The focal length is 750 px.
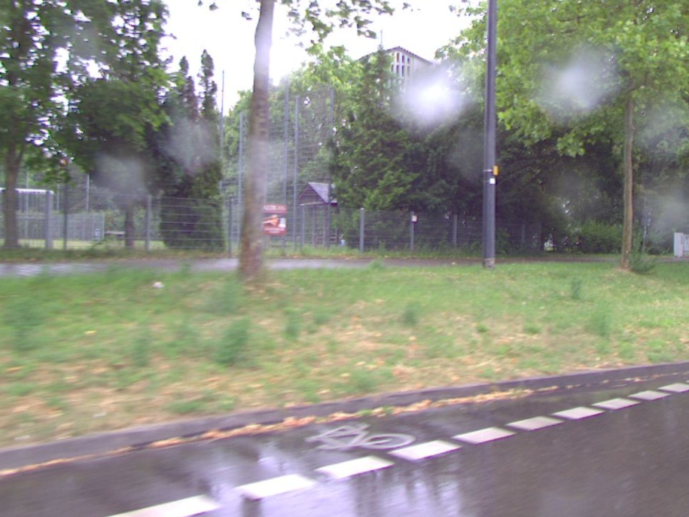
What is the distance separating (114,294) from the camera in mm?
10020

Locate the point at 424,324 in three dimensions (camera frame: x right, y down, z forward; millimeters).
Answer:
(1065, 846, 10015)

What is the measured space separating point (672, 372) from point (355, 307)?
4.20 m

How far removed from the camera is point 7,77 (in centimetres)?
1651

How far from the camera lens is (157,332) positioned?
804 cm

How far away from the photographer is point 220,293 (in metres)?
9.49

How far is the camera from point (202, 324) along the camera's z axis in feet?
26.9

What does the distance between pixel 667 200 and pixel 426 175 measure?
86.4 ft

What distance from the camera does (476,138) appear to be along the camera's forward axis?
2654 centimetres

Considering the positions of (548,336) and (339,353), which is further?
(548,336)

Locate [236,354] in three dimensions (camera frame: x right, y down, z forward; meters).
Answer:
(-1.07, 0.91, 7.40)

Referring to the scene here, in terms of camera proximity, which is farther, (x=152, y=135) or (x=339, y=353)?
(x=152, y=135)

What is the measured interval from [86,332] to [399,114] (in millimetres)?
19504

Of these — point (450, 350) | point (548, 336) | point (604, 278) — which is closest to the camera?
point (450, 350)

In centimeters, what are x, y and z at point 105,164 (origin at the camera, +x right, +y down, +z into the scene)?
(-556, -211, 1726)

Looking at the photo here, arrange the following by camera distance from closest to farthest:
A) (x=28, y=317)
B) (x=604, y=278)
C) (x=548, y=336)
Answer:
(x=28, y=317)
(x=548, y=336)
(x=604, y=278)

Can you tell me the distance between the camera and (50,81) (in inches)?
656

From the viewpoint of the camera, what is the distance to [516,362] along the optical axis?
28.5ft

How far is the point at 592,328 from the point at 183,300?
18.9 ft

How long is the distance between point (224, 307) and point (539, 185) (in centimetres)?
2298

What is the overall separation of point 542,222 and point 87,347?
27.0 m

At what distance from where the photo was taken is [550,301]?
13.4 metres

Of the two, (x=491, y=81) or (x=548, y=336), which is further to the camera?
(x=491, y=81)
